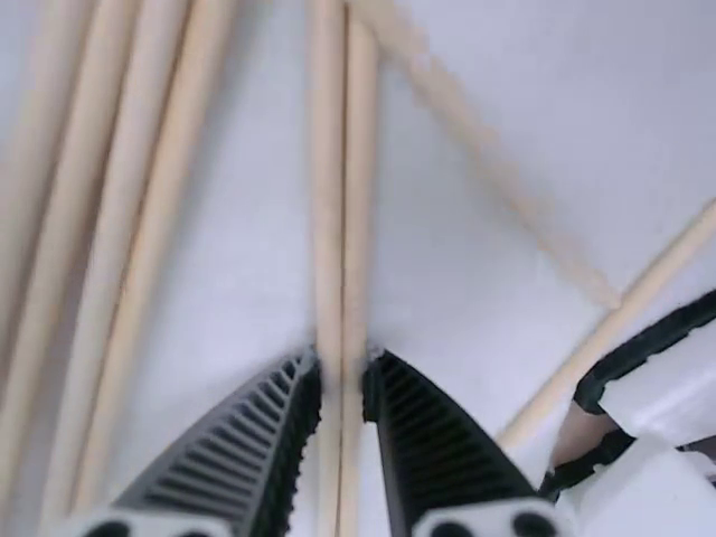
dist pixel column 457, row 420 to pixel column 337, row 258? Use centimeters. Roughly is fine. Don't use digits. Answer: four centimetres
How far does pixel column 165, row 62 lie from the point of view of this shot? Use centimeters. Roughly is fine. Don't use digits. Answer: eight centimetres
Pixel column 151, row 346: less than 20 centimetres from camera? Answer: yes
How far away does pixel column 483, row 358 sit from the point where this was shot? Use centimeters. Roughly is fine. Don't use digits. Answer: fifteen centimetres
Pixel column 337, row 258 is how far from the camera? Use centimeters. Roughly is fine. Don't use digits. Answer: twelve centimetres
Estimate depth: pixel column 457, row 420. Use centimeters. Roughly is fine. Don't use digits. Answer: ten centimetres
